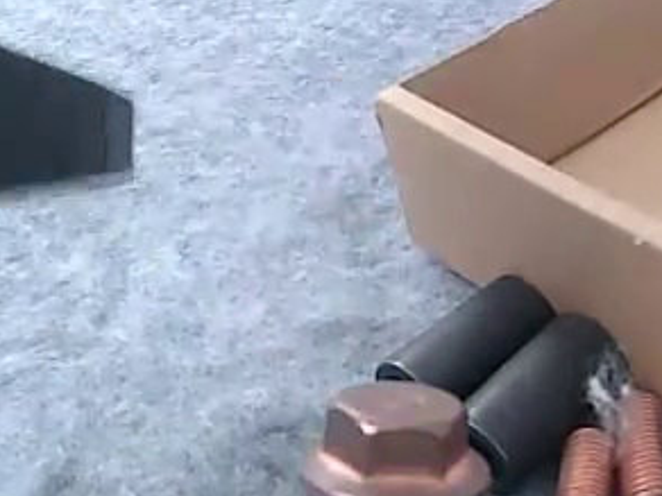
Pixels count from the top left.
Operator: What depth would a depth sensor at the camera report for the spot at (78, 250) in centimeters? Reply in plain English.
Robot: Looks like 27.6 cm.
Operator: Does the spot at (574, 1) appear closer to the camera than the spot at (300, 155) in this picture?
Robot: Yes
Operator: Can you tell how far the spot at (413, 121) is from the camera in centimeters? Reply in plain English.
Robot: Approximately 20.9 cm.
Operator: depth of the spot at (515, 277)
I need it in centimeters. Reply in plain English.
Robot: About 20.5 cm.
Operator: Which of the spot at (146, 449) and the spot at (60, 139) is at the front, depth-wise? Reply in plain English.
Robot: The spot at (60, 139) is nearer the lens.
